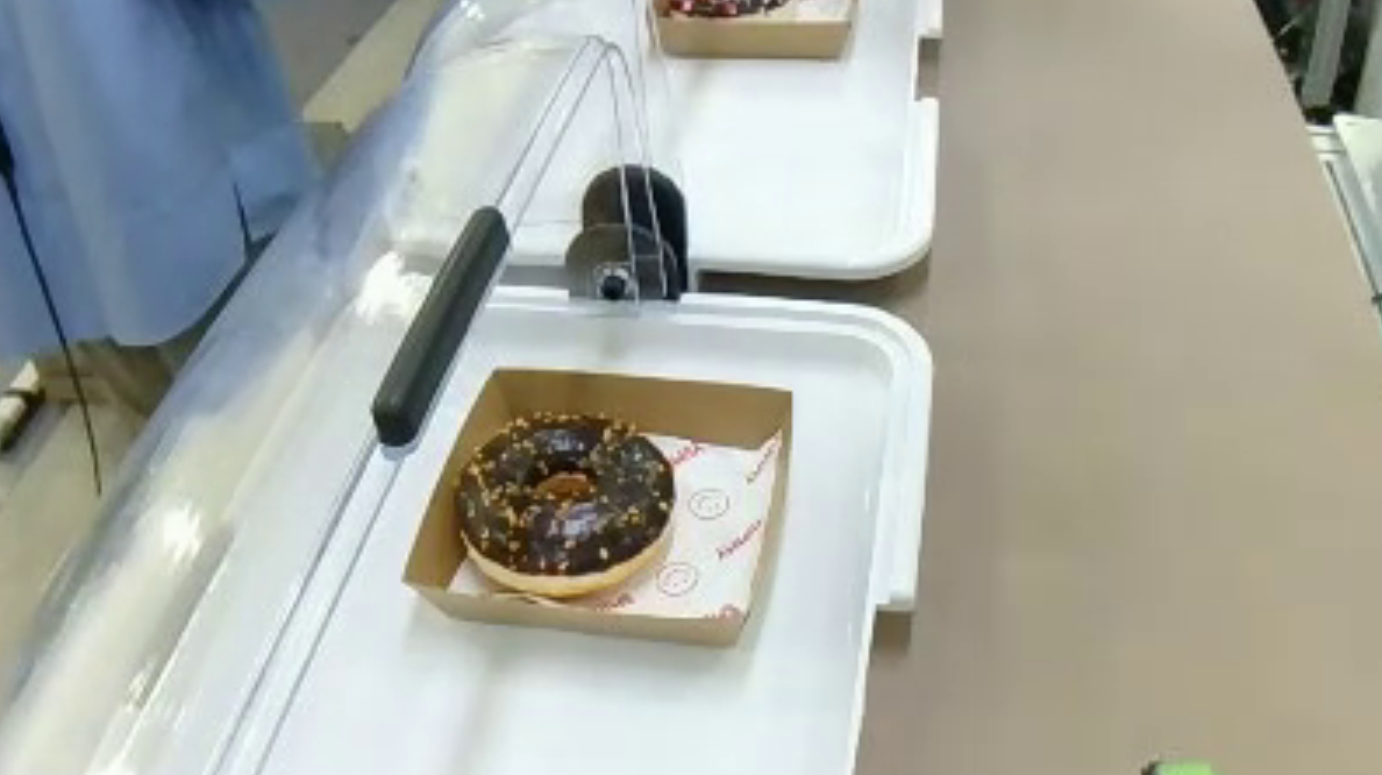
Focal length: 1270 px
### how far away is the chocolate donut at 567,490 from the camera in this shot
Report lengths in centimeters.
54.6 cm

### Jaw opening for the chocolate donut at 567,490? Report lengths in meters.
0.092 m

